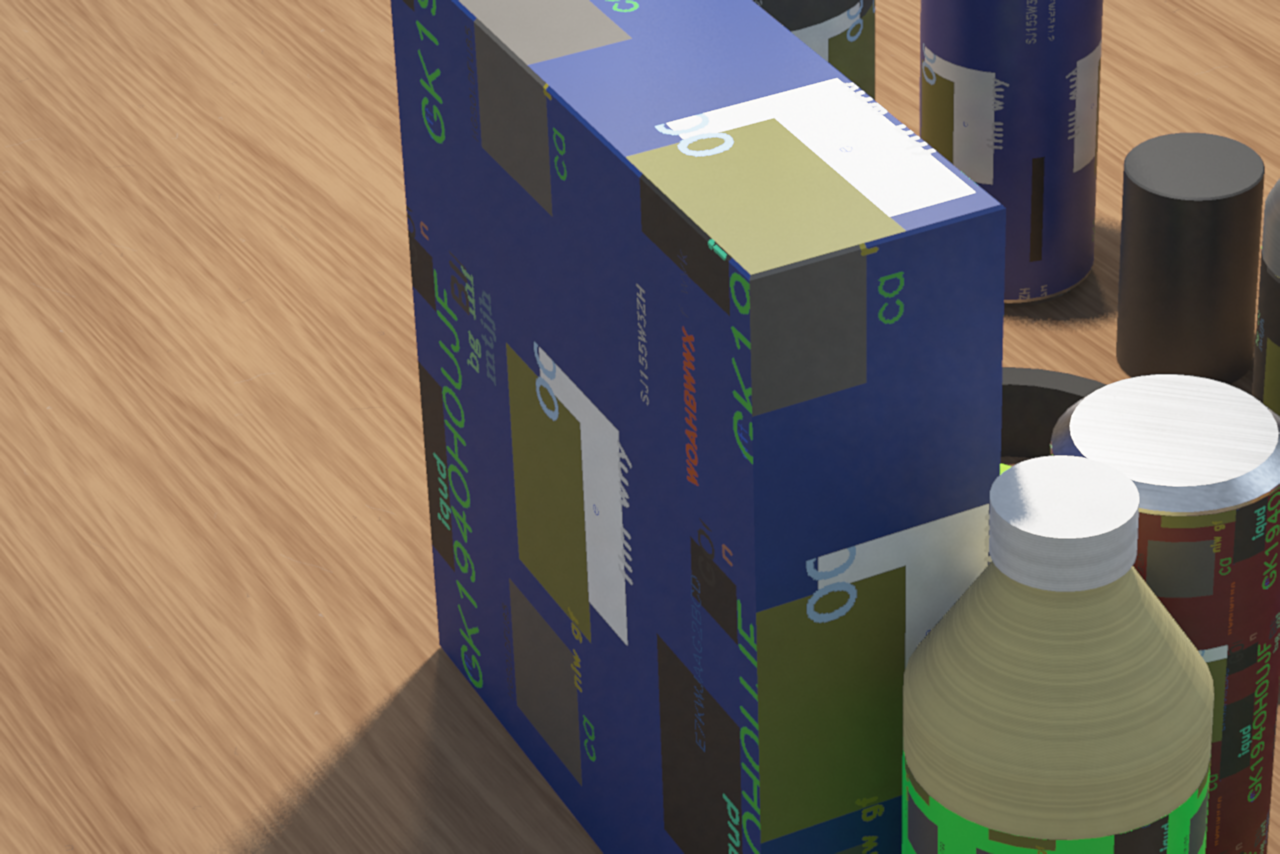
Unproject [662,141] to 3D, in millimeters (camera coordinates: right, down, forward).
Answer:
(5, -60, 788)

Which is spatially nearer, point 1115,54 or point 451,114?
point 451,114

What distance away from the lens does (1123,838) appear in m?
0.768

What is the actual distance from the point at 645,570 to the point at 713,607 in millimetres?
35

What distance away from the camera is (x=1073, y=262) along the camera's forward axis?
1.121 metres

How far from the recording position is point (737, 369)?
29.79 inches

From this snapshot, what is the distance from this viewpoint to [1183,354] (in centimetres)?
107.5

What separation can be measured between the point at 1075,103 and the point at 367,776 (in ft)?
1.001

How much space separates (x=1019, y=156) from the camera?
1093 mm

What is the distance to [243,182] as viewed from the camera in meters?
1.207

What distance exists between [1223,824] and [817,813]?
9.7 cm

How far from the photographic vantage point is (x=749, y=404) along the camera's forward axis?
0.756m

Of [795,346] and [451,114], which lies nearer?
[795,346]

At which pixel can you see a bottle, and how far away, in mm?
(1057,688), 758 mm

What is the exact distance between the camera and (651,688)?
851 mm

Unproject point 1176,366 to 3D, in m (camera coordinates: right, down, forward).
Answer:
(0.154, -0.017, 1.077)

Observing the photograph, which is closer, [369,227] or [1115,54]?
[369,227]

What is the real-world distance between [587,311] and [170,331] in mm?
332
